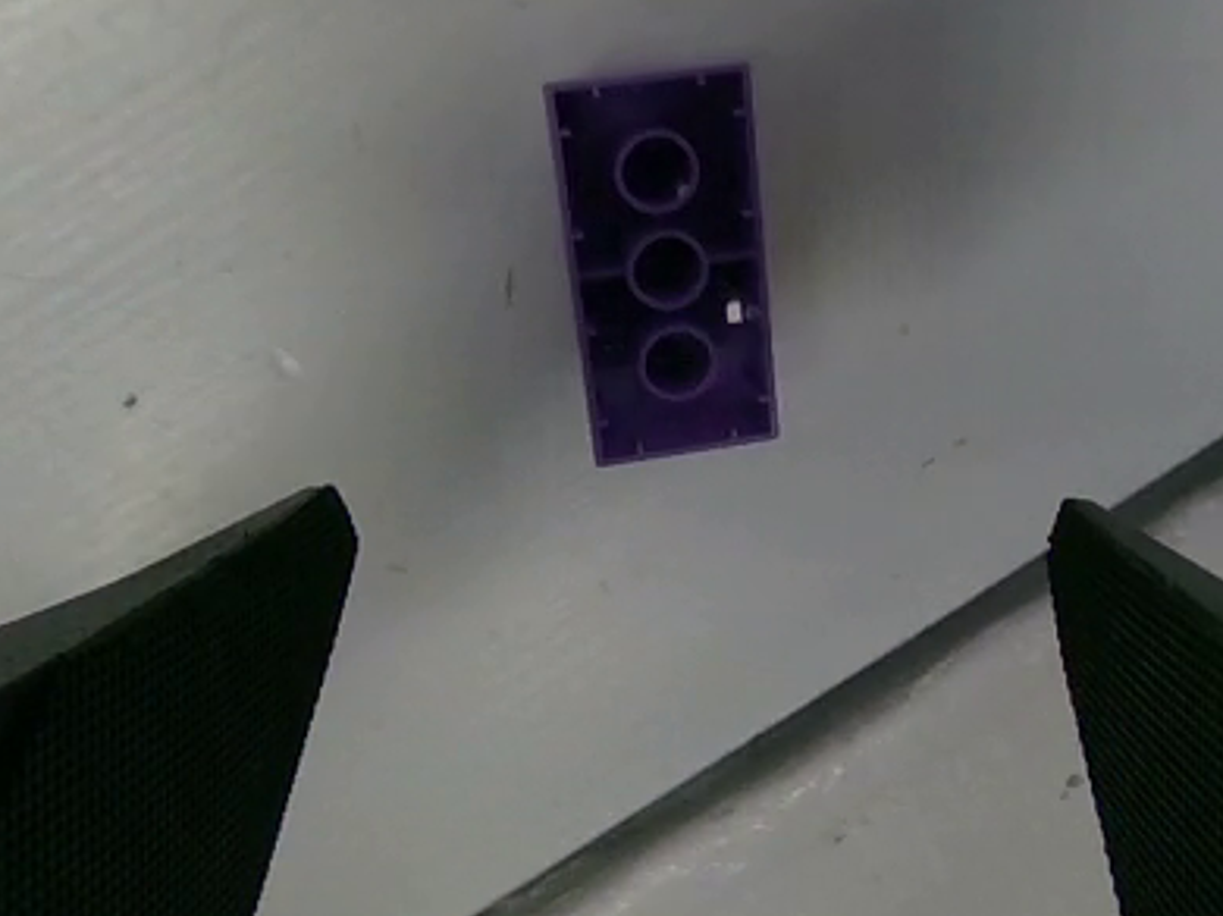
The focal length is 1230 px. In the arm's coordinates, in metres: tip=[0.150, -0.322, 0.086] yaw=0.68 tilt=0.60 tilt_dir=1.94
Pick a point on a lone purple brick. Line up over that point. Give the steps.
Lone purple brick: pixel (660, 265)
Where the gripper would land: (646, 394)
Offset right in the image ≈ 0.002 m
Offset up in the image ≈ 0.020 m
Image right, in the arm's axes = (cos(yaw), sin(yaw)) = (cos(0.68), sin(0.68)) = (0.778, 0.629)
Image up, in the arm's axes = (-sin(yaw), cos(yaw)) = (-0.629, 0.778)
Move = offset right · image right + offset up · image up = 0.002 · (0.778, 0.629) + 0.020 · (-0.629, 0.778) = (-0.011, 0.017) m
Target = tip + move = (0.150, -0.322) + (-0.011, 0.017) = (0.139, -0.305) m
Distance to move = √((-0.011)² + 0.017²) = 0.02025 m
Lined up to begin with (within 0.02 m)? 0.02025 ≥ 0.02, so no
